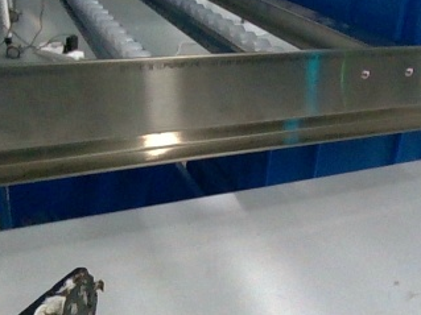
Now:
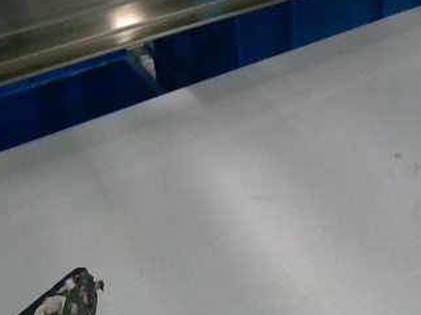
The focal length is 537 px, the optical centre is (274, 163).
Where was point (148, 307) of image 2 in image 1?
out of view
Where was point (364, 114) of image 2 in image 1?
[374, 242]
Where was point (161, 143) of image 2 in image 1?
[207, 236]
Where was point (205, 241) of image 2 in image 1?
out of view
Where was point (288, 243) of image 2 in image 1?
out of view
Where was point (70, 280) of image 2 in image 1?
on the gripper
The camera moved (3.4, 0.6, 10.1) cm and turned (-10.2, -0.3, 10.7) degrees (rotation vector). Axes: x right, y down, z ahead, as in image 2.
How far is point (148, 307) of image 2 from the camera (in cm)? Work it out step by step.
In image 1: out of view, so can't triangulate
Depth by eye ≈ 31.9 cm
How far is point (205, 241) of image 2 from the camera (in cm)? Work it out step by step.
In image 1: out of view, so can't triangulate
Depth by eye ≈ 35.7 cm
